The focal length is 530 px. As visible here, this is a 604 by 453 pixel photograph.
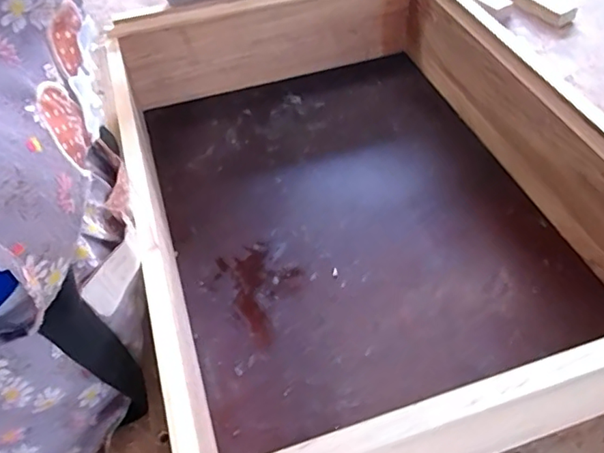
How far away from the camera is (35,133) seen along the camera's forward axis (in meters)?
0.22

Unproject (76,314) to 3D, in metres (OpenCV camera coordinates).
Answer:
(-0.146, 0.057, 0.339)

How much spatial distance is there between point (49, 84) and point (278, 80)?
0.51 metres

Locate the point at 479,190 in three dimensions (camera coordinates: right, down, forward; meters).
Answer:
(0.194, -0.038, 0.577)

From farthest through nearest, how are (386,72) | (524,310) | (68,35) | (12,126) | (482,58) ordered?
(386,72) → (482,58) → (524,310) → (68,35) → (12,126)

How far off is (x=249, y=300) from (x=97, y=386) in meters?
0.16

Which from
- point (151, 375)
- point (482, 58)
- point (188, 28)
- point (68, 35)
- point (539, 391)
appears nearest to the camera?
point (68, 35)

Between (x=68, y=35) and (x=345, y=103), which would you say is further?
(x=345, y=103)

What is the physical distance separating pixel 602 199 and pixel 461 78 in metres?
0.24

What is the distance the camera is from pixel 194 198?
1.917 ft

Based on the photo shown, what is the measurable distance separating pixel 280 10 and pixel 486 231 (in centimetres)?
37.3

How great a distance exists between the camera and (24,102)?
223 mm

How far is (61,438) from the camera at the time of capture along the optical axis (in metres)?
0.34

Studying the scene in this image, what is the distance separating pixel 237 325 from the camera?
1.545ft

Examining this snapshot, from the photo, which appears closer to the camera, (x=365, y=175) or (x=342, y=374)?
(x=342, y=374)

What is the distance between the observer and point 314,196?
577 millimetres

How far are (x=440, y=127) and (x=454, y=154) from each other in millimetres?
52

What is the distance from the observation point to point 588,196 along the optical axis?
0.47m

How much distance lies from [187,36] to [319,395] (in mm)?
456

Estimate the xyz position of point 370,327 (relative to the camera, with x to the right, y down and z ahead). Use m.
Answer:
(0.061, 0.090, 0.465)

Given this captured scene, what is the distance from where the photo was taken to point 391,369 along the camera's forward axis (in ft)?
1.43

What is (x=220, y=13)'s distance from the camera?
655 mm
